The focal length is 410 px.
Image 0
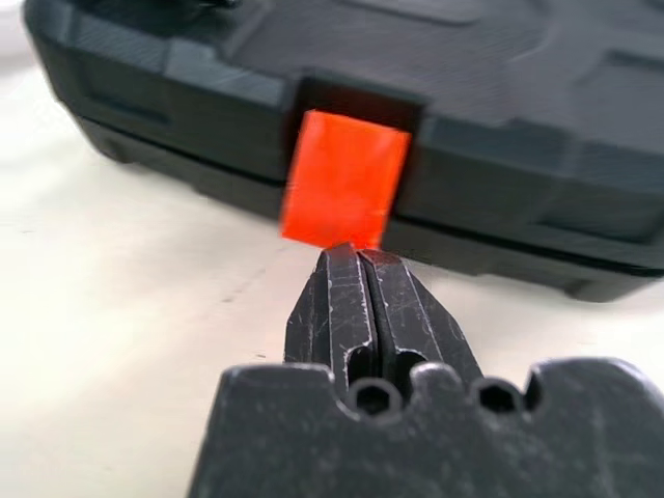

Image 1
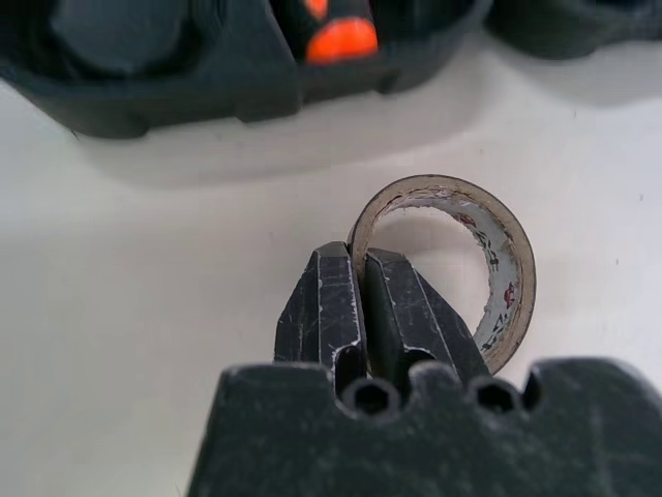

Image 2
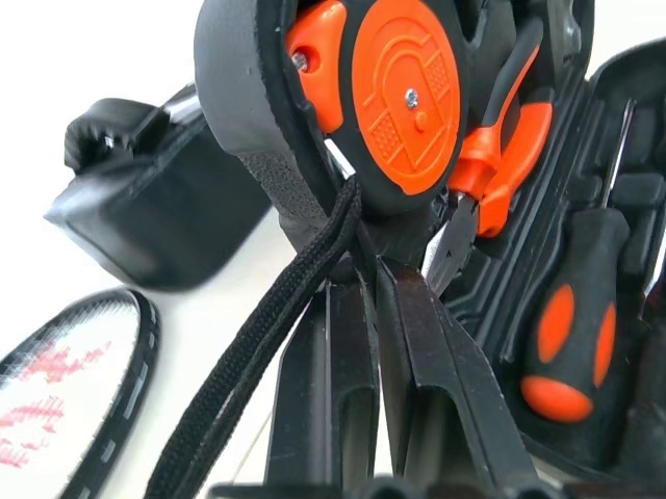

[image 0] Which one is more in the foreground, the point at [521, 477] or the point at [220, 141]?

point at [521, 477]

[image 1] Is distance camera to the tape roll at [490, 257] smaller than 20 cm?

yes

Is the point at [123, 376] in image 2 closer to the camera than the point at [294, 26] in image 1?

no

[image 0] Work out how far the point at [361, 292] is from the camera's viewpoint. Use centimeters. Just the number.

7

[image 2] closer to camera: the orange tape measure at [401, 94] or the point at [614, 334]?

orange tape measure at [401, 94]

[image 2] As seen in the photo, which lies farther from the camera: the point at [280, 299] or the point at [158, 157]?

point at [158, 157]

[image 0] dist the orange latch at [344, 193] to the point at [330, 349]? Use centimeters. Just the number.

5

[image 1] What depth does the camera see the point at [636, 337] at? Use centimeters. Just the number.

13

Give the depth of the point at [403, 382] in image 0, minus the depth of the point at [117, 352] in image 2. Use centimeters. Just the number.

-27

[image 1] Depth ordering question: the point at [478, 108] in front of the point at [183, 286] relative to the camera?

no

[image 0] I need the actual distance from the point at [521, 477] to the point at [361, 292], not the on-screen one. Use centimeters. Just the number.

4

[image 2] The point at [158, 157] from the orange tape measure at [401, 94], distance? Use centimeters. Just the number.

28

